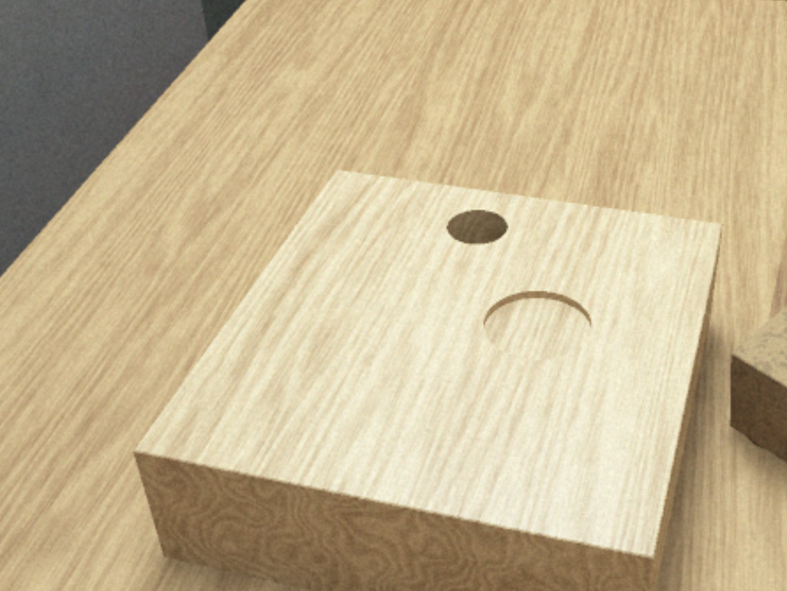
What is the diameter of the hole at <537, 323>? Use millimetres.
42 millimeters
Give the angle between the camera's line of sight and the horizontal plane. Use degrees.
38 degrees
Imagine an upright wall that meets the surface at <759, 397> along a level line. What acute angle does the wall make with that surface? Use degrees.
10 degrees
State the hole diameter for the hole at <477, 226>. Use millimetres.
27 millimeters
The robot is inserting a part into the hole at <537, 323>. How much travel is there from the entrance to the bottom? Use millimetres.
4 millimeters
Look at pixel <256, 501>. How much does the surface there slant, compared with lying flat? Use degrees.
90 degrees
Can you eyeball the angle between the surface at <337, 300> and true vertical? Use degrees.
90 degrees
